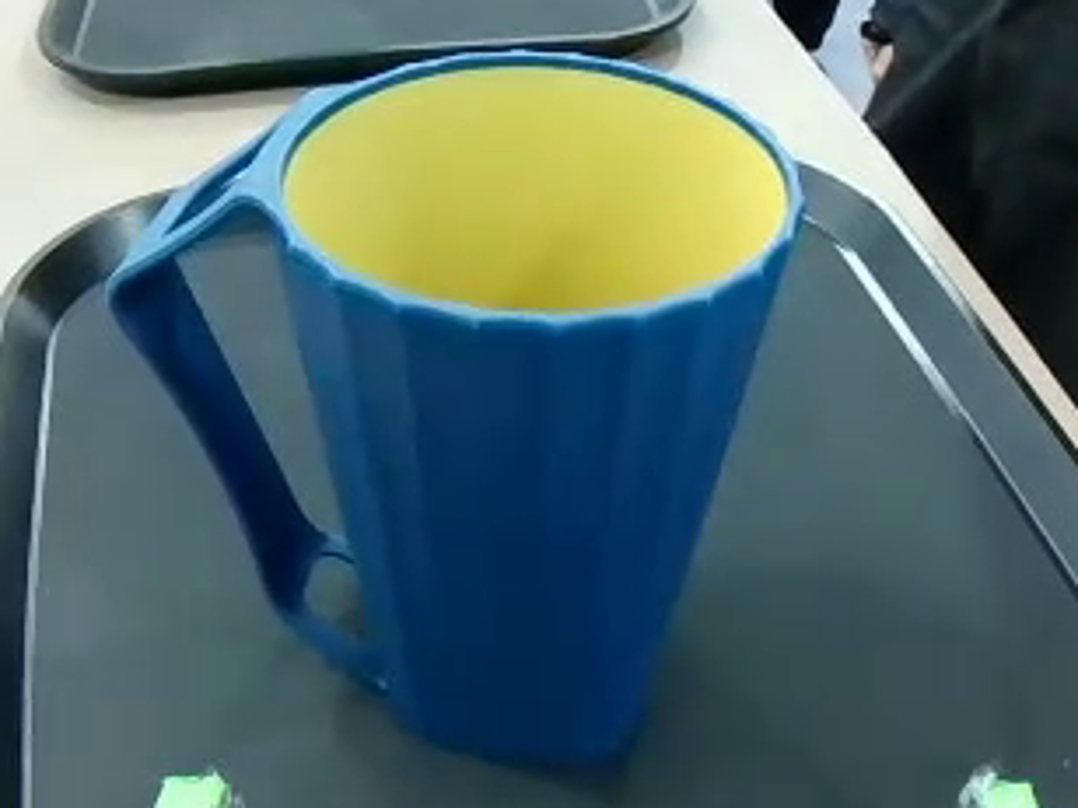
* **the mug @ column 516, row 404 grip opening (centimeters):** 10
